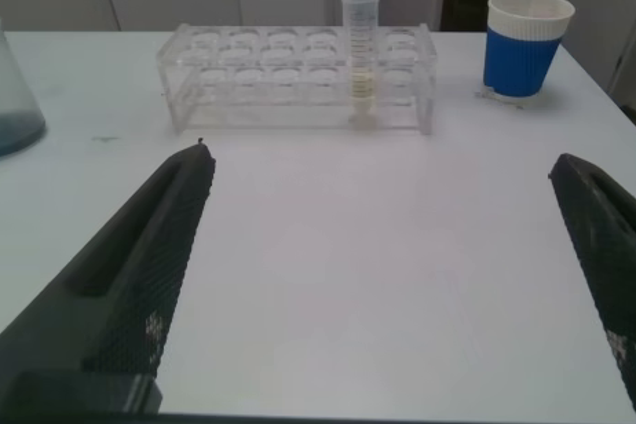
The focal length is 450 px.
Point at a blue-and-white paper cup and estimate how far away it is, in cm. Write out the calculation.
Position in the image: (521, 32)
Opposite edges: (486, 44), (554, 49)
Size in pixels = sqrt((554 - 486)^2 + (49 - 44)^2) = 68 px
Real size: about 6.2 cm
Depth = focal length * real size / size in pixels = 450 * 6.2 / 68 = 41.0 cm
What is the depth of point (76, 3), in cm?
132.3
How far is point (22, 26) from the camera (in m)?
1.278
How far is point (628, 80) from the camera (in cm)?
160.6
